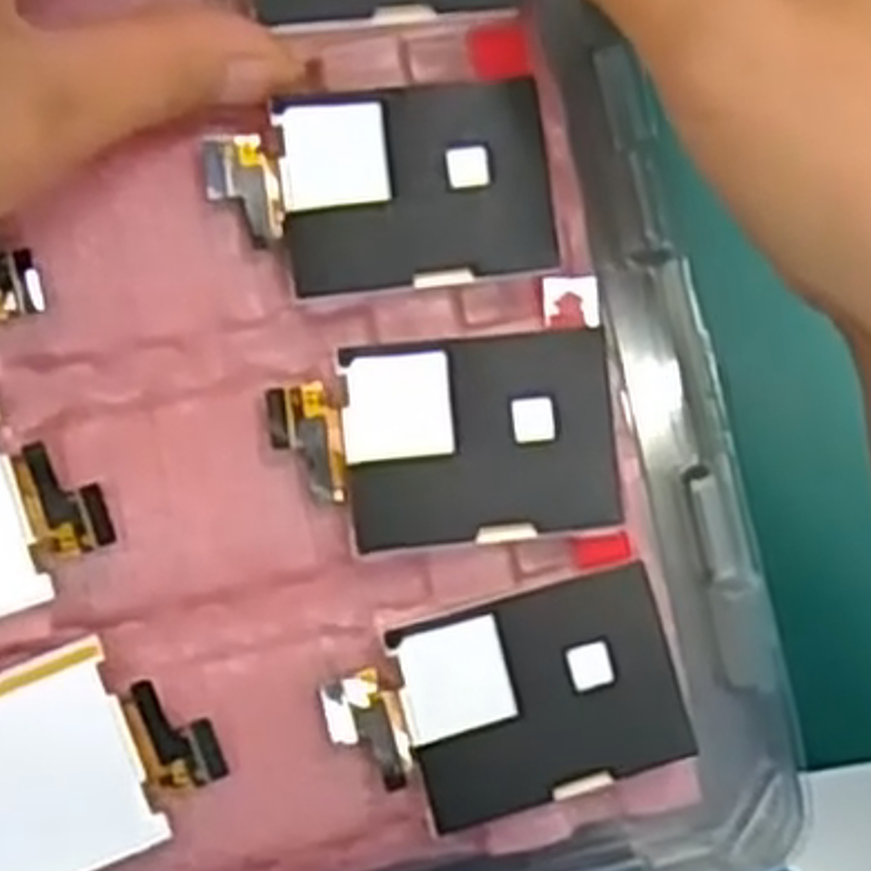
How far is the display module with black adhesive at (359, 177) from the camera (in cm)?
25.0
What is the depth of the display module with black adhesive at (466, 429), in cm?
24.7
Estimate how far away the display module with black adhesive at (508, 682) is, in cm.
24.4
